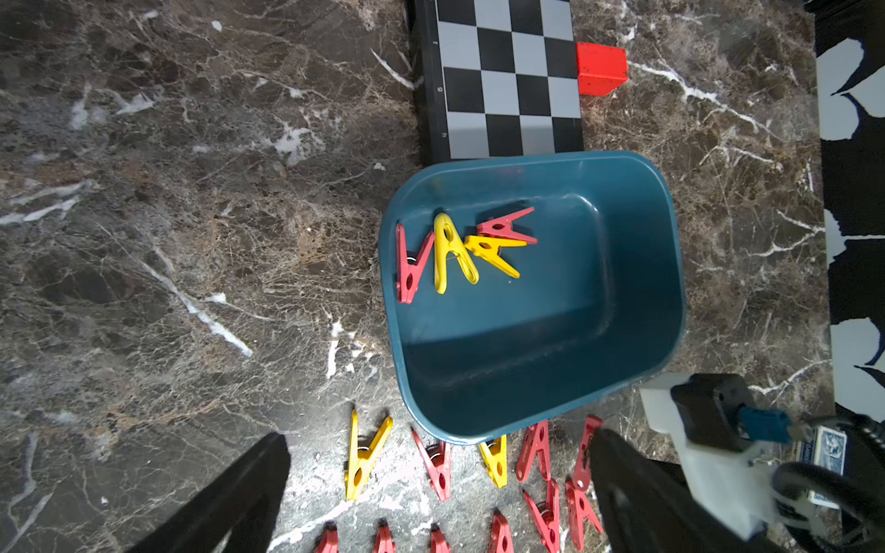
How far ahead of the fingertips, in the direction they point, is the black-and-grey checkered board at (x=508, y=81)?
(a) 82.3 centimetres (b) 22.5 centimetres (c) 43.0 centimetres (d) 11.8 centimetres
(b)
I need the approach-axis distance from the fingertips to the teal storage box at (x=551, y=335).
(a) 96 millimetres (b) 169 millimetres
(b)
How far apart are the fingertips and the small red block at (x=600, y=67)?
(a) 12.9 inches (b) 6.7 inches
(a)
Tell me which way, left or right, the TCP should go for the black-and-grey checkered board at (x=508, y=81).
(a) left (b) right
(b)
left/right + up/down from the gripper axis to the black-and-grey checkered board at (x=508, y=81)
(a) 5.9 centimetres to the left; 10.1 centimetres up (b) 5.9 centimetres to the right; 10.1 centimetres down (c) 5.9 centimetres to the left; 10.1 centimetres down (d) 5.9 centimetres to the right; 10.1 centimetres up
(d)
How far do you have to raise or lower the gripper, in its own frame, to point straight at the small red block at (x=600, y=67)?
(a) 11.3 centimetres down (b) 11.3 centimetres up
(b)
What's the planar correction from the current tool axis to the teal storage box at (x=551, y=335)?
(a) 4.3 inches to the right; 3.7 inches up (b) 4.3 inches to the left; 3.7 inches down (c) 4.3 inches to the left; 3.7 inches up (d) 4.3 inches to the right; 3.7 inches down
(d)
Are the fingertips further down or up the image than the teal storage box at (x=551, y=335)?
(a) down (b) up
(a)
